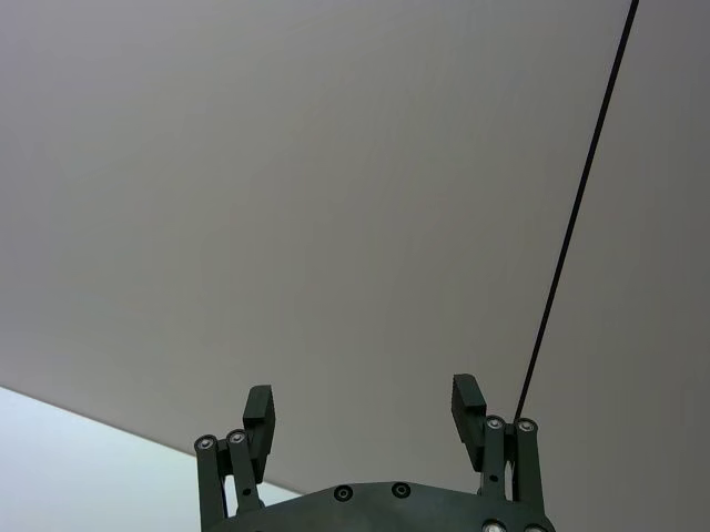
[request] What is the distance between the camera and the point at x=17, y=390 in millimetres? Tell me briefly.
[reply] Around 580 millimetres.
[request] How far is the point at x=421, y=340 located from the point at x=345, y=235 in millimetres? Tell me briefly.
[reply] Roughly 110 millimetres in a straight line.
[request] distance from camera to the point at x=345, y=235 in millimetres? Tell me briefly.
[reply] 372 millimetres, roughly.
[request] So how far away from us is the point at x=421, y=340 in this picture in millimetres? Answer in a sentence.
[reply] The camera is 373 millimetres from the point at x=421, y=340.
